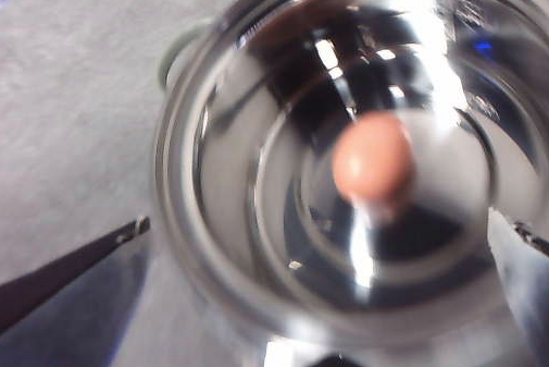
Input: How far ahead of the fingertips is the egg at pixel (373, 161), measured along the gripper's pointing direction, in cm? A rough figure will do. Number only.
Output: 14
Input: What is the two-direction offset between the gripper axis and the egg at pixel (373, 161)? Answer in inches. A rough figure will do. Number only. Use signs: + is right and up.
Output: [1, -2]
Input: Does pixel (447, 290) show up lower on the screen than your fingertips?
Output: yes
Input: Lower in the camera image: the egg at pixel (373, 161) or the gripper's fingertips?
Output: the gripper's fingertips
